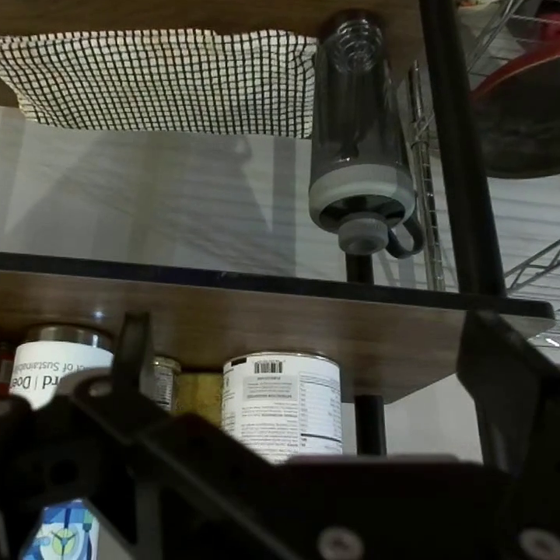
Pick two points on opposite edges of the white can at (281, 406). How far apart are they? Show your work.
Real size ≈ 9.7 cm
Edges: (222, 409), (341, 405)
Size in pixels = √((341 − 222)² + (409 − 405)²) = 119 px
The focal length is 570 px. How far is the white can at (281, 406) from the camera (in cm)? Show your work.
Distance = focal length × real size ÷ size in pixels = 570 × 9.7 ÷ 119 = 46.5 cm
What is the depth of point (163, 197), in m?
0.843
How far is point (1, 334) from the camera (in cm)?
45.0
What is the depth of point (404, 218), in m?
0.517
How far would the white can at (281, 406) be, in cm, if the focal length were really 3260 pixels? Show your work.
Distance = focal length × real size ÷ size in pixels = 3260 × 9.7 ÷ 119 = 265.7 cm
